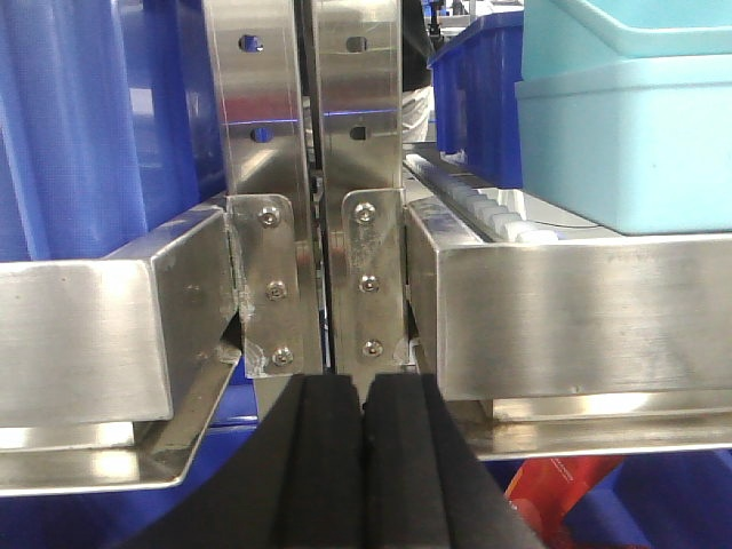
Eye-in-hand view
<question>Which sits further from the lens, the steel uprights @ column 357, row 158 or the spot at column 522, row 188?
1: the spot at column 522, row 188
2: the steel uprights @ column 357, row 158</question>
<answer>1</answer>
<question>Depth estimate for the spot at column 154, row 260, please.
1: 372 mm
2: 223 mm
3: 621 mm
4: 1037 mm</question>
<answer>2</answer>
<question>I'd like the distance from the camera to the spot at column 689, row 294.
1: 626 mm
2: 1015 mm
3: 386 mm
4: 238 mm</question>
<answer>4</answer>
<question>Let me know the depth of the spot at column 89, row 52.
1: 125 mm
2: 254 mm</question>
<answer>2</answer>
